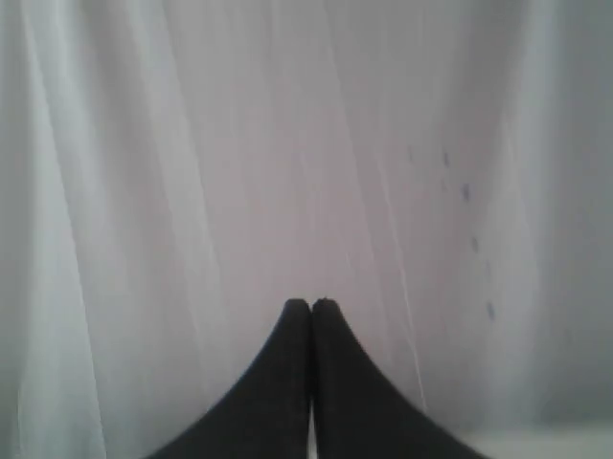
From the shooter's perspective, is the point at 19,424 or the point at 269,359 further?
the point at 19,424

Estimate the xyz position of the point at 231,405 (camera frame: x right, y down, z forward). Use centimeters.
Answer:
(-1.2, 3.1, 7.5)

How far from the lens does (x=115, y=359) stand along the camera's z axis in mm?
560

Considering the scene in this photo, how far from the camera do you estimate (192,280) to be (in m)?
0.549

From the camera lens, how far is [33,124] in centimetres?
53.0

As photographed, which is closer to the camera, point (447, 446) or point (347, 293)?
point (447, 446)

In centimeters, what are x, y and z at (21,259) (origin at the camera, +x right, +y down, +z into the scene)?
(-32.9, 6.0, 55.4)

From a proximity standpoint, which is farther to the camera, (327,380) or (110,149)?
(110,149)

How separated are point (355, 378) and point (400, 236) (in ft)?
1.496

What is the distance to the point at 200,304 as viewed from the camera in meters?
0.549

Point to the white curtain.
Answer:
(192, 143)

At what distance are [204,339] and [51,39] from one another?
0.373m

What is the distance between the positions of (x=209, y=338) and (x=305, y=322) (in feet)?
1.567

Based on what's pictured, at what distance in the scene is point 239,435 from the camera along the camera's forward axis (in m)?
0.064

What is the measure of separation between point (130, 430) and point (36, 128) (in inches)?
14.39

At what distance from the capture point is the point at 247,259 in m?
0.542

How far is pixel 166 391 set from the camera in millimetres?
557

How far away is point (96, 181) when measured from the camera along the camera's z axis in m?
0.541
